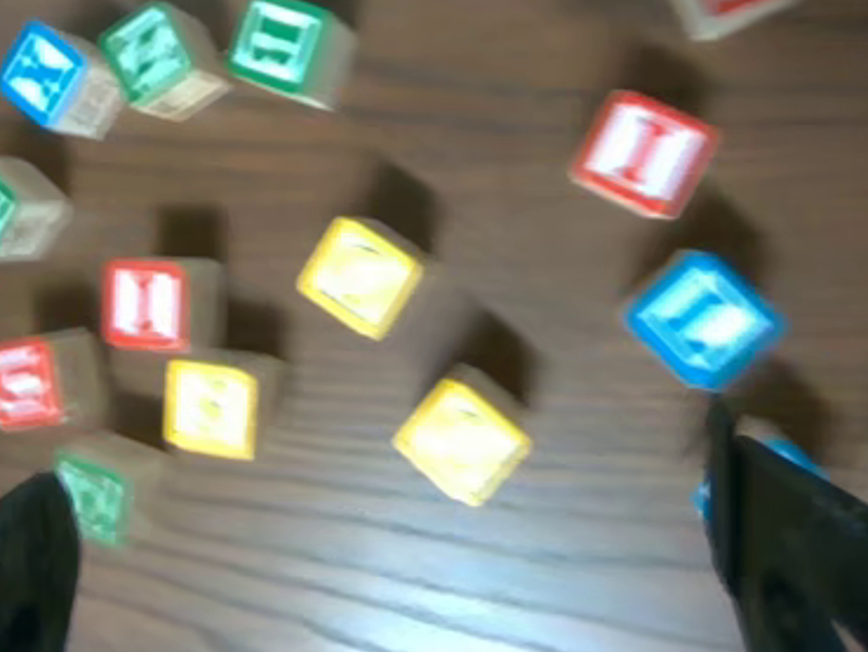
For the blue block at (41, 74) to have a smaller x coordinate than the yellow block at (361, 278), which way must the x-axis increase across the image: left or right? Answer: right
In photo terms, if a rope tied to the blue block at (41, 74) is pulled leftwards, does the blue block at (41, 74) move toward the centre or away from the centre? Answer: away from the centre
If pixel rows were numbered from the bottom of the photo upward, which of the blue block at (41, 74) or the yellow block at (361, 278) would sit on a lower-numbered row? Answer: the yellow block
